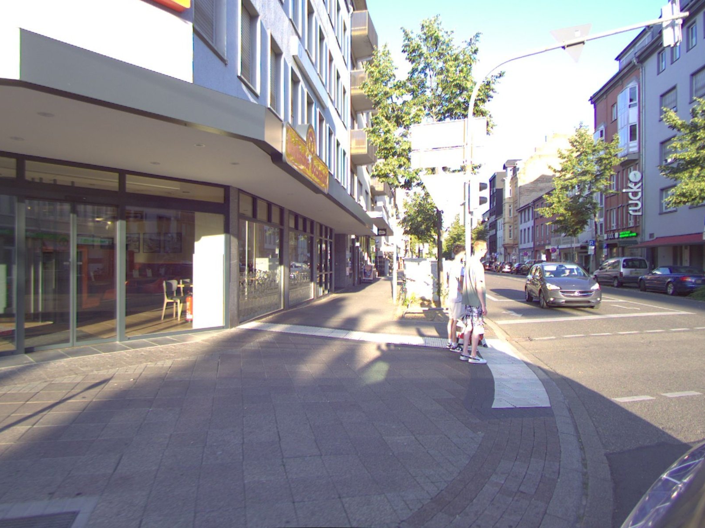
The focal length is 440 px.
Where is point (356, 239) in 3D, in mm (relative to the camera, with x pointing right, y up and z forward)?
(201, 1456, 26780)

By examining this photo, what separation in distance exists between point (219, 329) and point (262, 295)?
2.55 metres

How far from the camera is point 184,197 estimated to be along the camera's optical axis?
744 cm

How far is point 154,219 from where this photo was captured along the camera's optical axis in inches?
627

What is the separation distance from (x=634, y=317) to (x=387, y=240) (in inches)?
1703

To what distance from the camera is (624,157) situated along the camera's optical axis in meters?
31.0

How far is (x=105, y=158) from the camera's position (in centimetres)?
631

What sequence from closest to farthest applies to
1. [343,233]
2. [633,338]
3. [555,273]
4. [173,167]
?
1. [173,167]
2. [633,338]
3. [555,273]
4. [343,233]

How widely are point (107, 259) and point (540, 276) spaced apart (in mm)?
13756

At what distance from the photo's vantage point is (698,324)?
1064 cm

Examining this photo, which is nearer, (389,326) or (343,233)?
(389,326)

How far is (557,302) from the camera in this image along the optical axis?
14160 millimetres

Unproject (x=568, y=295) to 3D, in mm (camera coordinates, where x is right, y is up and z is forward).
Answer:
(6596, -919, 13943)

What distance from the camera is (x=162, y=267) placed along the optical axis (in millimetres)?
14799

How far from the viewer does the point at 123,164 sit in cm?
666

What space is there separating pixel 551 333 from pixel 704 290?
1401 centimetres

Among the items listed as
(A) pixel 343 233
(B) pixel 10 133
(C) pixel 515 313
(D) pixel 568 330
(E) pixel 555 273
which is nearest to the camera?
(B) pixel 10 133

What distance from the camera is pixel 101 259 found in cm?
1174

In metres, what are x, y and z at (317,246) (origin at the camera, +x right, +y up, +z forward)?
(-1.56, 0.74, 18.81)

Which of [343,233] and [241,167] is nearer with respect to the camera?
[241,167]

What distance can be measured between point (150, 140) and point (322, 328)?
462cm

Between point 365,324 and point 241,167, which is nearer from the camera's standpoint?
point 241,167

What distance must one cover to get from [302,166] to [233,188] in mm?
2223
